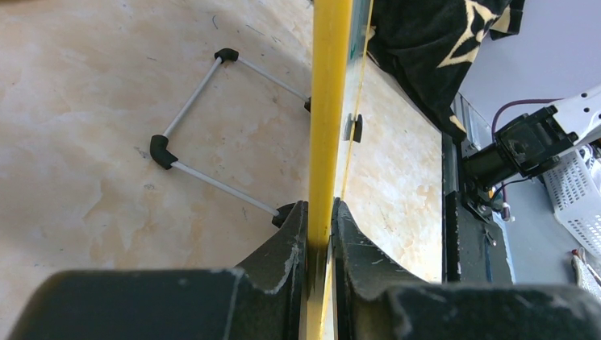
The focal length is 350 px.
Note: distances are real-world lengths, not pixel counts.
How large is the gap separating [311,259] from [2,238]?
0.517 ft

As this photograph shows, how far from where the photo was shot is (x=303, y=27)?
483 mm

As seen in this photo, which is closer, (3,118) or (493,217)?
(3,118)

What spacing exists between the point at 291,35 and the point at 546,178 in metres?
0.822

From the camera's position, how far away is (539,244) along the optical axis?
62.6 centimetres

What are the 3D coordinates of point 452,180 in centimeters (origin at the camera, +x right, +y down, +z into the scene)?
(23.4, 1.7, 52.5)

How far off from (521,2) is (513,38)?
0.071 m

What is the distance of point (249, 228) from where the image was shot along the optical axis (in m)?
0.260

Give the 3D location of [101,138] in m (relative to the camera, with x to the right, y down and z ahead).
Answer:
(-0.126, -0.020, 0.226)

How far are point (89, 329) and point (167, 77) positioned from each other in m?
0.282

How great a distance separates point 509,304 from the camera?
3.2 centimetres

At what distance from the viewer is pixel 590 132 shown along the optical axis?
0.448 m

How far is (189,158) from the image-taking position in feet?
0.851

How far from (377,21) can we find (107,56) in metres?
0.435

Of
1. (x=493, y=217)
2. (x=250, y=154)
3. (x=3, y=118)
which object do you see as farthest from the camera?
(x=493, y=217)

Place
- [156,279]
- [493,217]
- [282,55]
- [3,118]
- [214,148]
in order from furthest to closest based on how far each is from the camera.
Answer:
[493,217]
[282,55]
[214,148]
[3,118]
[156,279]

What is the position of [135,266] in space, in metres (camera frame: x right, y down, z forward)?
(-0.093, 0.054, 0.201)

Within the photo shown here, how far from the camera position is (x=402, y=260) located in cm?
35.5

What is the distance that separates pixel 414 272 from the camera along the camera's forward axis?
0.357 m

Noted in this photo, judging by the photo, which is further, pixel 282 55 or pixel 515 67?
pixel 515 67

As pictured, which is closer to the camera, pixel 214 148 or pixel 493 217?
pixel 214 148

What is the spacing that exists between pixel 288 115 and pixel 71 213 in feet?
0.700

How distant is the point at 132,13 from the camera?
29.7 centimetres
